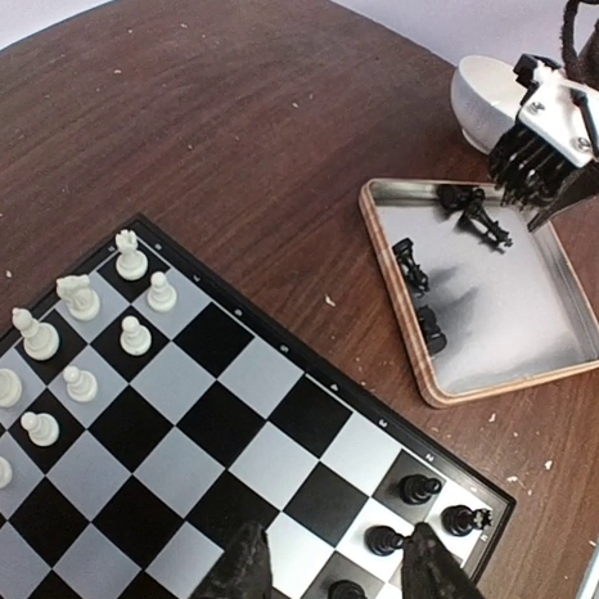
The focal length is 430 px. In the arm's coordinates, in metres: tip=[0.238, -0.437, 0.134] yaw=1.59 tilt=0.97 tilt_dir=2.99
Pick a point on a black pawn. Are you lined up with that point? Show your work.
Black pawn: at (345, 595)
Where the gripper would land if lowered straight down: (283, 543)
Offset right in the image ~ 0.028 m
Offset up in the image ~ -0.025 m
Image right, in the arm's axes = (cos(yaw), sin(yaw)) = (cos(1.59), sin(1.59)) = (-0.019, 1.000)
Image up, in the arm's axes = (-sin(yaw), cos(yaw)) = (-1.000, -0.019)
Move = offset right * image right + offset up * image up = 0.028 * (-0.019, 1.000) + (-0.025) * (-1.000, -0.019) = (0.024, 0.028) m
Goal = tip + move = (0.238, -0.437) + (0.024, 0.028) = (0.262, -0.409) m
Distance to move = sqrt(0.024**2 + 0.028**2) = 0.037 m
Lined up (within 0.02 m)? 0.037 >= 0.02, so no
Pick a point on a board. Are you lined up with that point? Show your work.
Board: at (223, 428)
Where the gripper would land if lowered straight down: (283, 543)
Offset right in the image ~ -0.032 m
Offset up in the image ~ 0.053 m
Image right, in the arm's axes = (cos(yaw), sin(yaw)) = (cos(1.59), sin(1.59)) = (-0.019, 1.000)
Image up, in the arm's axes = (-sin(yaw), cos(yaw)) = (-1.000, -0.019)
Move = offset right * image right + offset up * image up = -0.032 * (-0.019, 1.000) + 0.053 * (-1.000, -0.019) = (-0.052, -0.033) m
Goal = tip + move = (0.238, -0.437) + (-0.052, -0.033) = (0.186, -0.470) m
Distance to move = sqrt((-0.052)**2 + (-0.033)**2) = 0.062 m
Lined up (within 0.02 m)? 0.062 >= 0.02, so no
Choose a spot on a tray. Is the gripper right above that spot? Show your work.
Tray: at (514, 312)
Where the gripper would land if lowered straight down: (283, 543)
Offset right in the image ~ 0.163 m
Offset up in the image ~ 0.153 m
Image right, in the arm's axes = (cos(yaw), sin(yaw)) = (cos(1.59), sin(1.59)) = (-0.019, 1.000)
Image up, in the arm's axes = (-sin(yaw), cos(yaw)) = (-1.000, -0.019)
Move = offset right * image right + offset up * image up = 0.163 * (-0.019, 1.000) + 0.153 * (-1.000, -0.019) = (-0.156, 0.160) m
Goal = tip + move = (0.238, -0.437) + (-0.156, 0.160) = (0.082, -0.277) m
Distance to move = sqrt((-0.156)**2 + 0.160**2) = 0.223 m
Lined up (within 0.02 m)? 0.223 >= 0.02, so no
